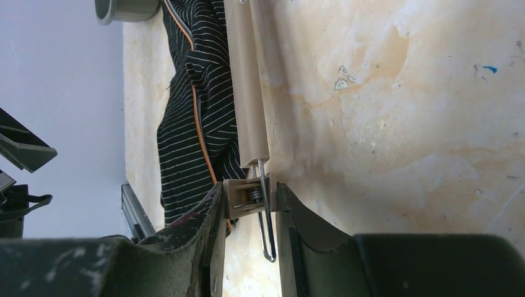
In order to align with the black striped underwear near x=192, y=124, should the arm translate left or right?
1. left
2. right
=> 1. left
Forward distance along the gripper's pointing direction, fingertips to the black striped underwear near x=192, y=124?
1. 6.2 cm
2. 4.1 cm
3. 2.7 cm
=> 1. 6.2 cm
